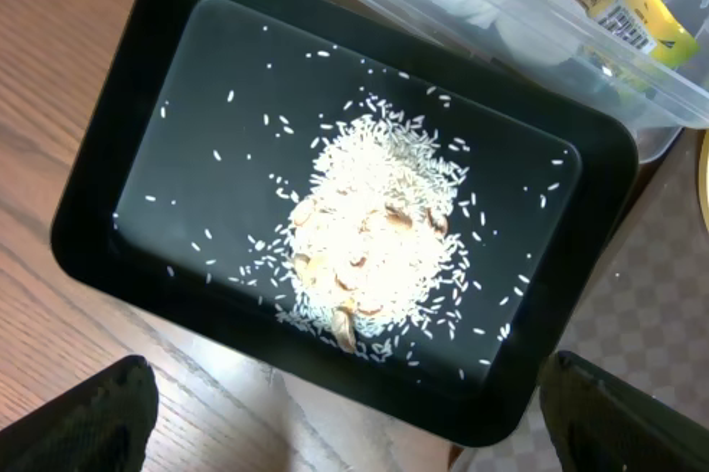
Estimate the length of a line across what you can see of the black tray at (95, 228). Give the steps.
Real span ≈ 27.4 cm
Opposite edges: (100, 99), (576, 298)
Span in the image = √((576 − 100)² + (298 − 99)²) = 516 px
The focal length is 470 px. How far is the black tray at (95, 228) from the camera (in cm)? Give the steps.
Distance = focal length × real span ÷ span in the image = 470 × 27.4 ÷ 516 = 25.0 cm
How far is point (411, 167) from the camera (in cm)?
27.5
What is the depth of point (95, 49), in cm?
28.6
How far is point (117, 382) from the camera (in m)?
0.081
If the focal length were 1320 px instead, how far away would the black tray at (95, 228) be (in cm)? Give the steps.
Distance = focal length × real span ÷ span in the image = 1320 × 27.4 ÷ 516 = 70.1 cm
